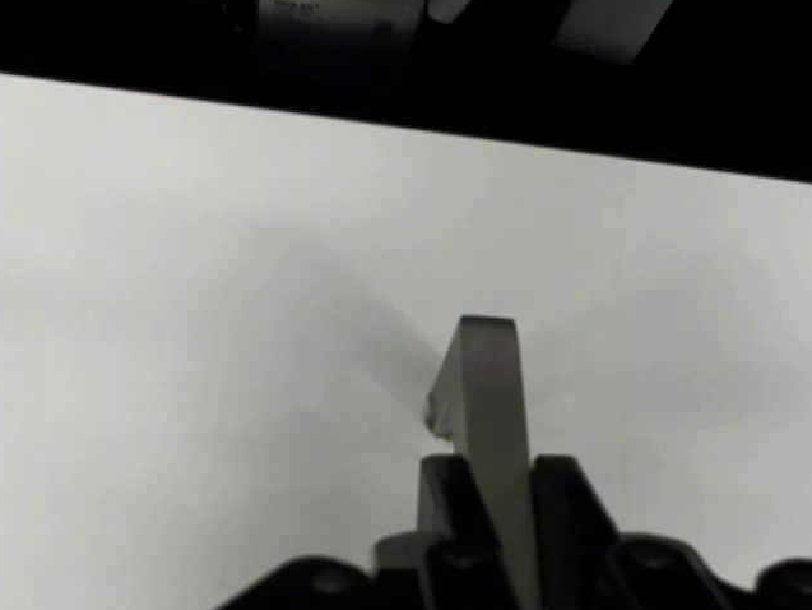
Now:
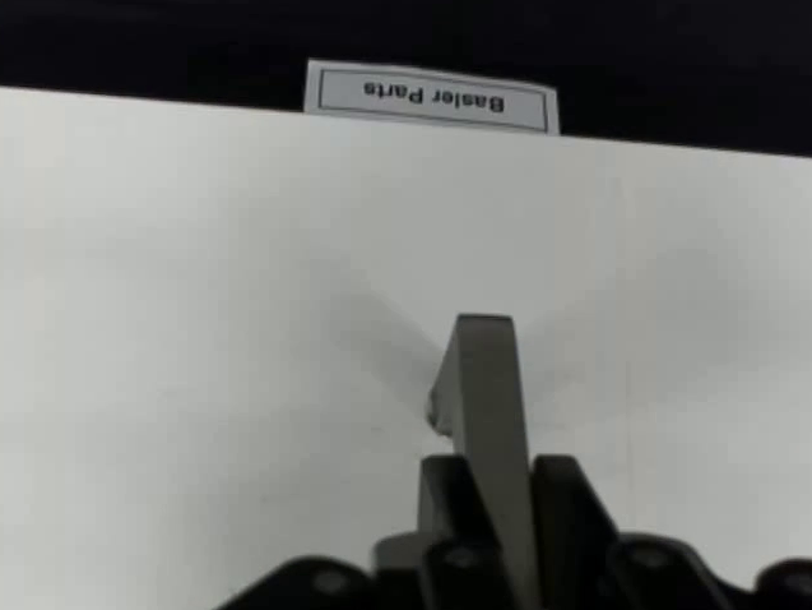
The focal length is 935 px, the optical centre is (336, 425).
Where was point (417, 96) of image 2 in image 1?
out of view
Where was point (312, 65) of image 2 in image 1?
out of view
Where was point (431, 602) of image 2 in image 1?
on the gripper
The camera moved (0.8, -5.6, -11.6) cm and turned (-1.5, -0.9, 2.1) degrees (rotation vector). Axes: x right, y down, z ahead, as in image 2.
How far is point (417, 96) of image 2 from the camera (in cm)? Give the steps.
In image 1: out of view, so can't triangulate
Depth ≈ 32.5 cm
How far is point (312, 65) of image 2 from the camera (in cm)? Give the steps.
In image 1: out of view, so can't triangulate
Depth ≈ 32.8 cm
